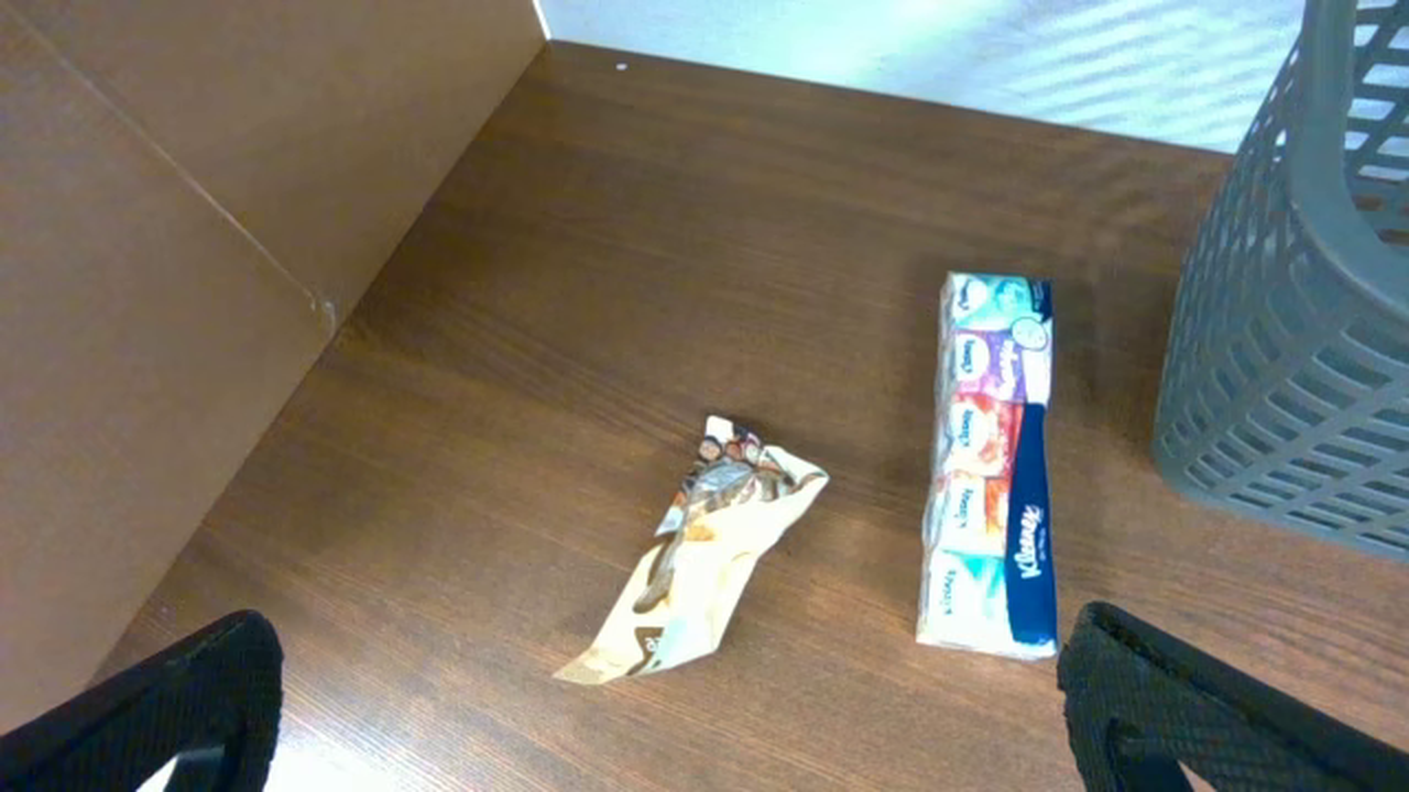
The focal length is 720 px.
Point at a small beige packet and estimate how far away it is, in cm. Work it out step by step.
Location: (751, 487)
Opposite edges: (633, 674), (770, 446)
Size in pixels = √((770 − 633)² + (674 − 446)²) = 266 px
True size ≈ 17.6 cm
Depth = focal length × true size / size in pixels = 720 × 17.6 / 266 = 47.6 cm
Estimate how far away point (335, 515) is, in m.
0.578
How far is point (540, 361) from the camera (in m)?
0.619
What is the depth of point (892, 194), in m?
0.650
